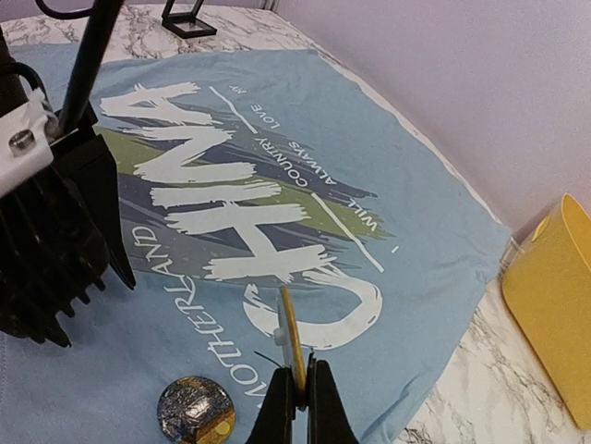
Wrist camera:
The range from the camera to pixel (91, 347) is 5.9in.
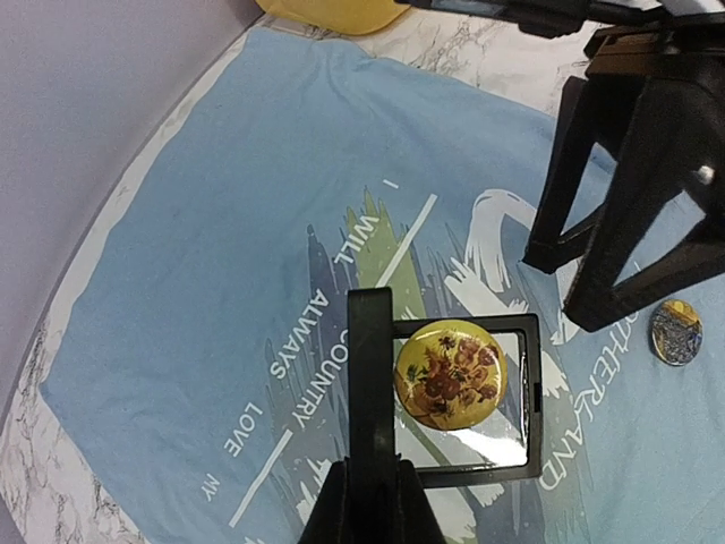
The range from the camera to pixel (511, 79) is 10.5in.
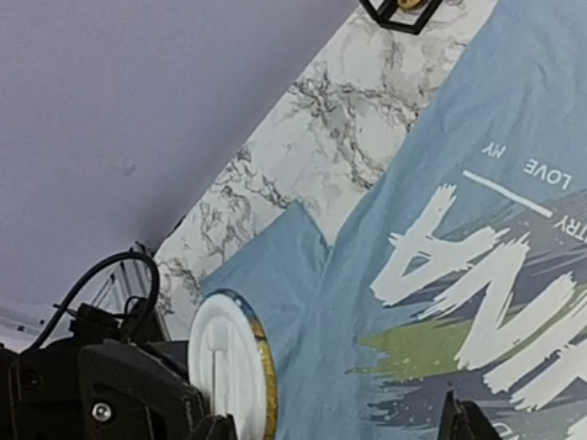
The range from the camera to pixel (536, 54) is 16.6in.
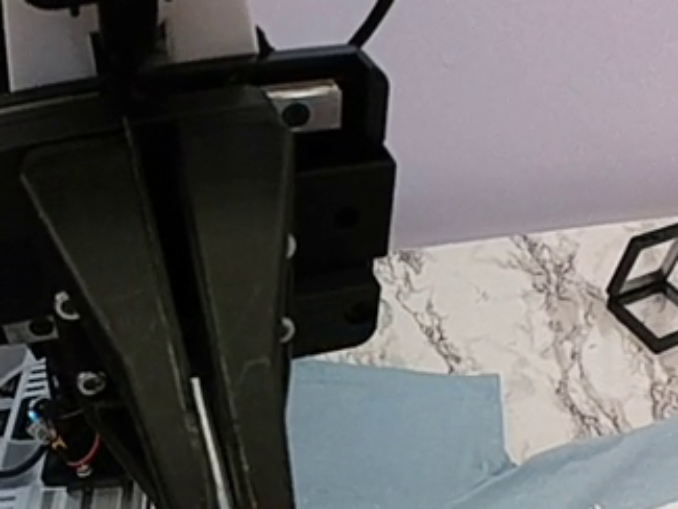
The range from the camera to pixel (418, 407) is 20.0in.
